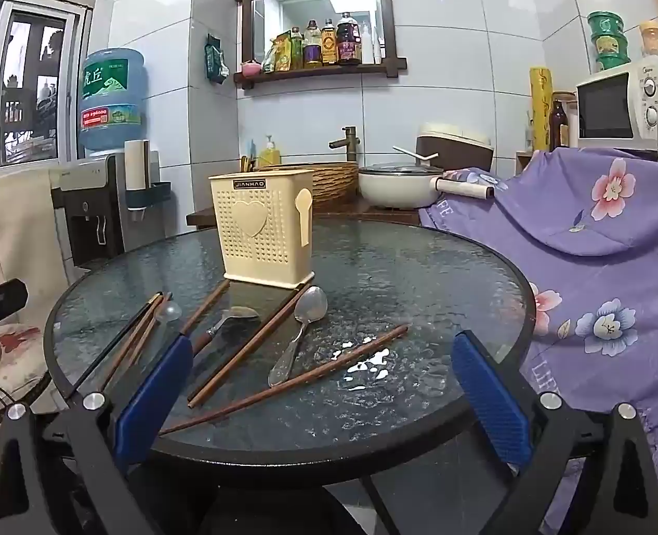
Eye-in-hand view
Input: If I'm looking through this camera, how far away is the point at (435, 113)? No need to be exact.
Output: I'd say 121 cm.
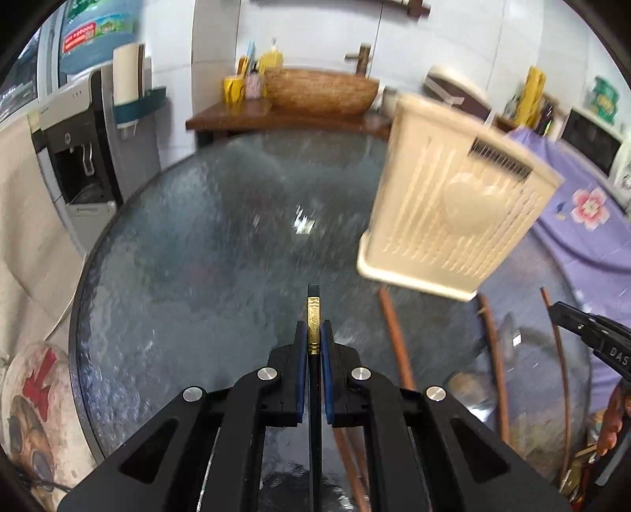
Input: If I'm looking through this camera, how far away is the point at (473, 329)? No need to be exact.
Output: I'd say 20 cm.
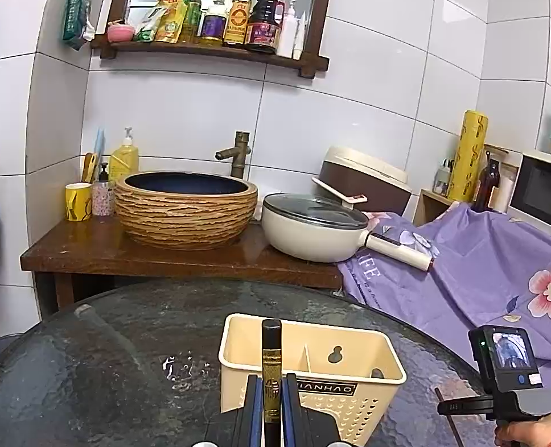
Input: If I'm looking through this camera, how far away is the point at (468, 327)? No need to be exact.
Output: I'd say 74 cm.
